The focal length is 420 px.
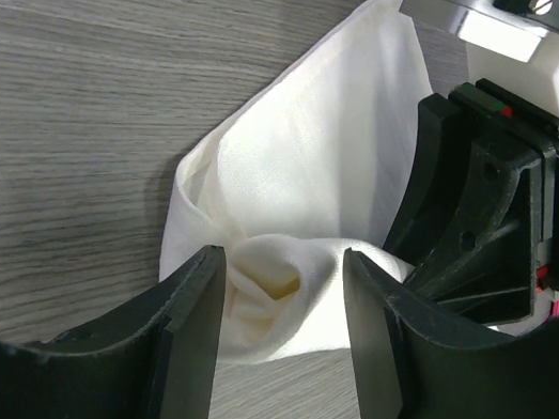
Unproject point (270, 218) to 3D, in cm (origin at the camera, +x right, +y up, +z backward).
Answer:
(-0.4, -0.4, -19.2)

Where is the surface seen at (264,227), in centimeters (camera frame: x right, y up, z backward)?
(-0.7, -0.8, -19.0)

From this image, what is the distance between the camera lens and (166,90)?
156mm

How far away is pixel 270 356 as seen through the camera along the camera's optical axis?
0.158 metres

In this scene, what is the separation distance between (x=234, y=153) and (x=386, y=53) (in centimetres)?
11.8

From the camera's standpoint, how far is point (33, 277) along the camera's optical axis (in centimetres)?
13.3

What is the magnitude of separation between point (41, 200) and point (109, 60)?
5.1 centimetres

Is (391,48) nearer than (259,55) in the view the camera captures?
No

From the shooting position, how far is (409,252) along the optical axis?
0.208 meters

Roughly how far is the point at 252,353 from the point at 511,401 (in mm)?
123

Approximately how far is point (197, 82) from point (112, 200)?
0.055m

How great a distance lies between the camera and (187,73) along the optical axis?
0.526ft

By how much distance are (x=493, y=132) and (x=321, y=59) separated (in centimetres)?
8.7

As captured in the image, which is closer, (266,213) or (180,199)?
(180,199)

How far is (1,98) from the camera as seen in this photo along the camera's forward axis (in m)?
0.124

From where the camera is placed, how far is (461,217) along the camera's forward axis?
0.568 ft

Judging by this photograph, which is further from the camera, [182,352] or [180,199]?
[180,199]

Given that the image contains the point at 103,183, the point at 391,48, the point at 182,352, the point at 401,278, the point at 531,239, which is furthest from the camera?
the point at 391,48

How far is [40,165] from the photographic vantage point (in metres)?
0.132

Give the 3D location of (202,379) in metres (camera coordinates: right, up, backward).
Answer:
(-0.020, -0.045, -0.110)

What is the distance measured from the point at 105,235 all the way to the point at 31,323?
3.5cm

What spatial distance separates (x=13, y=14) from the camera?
0.407ft

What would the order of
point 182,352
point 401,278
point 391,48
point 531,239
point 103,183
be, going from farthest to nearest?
point 391,48 → point 401,278 → point 531,239 → point 103,183 → point 182,352
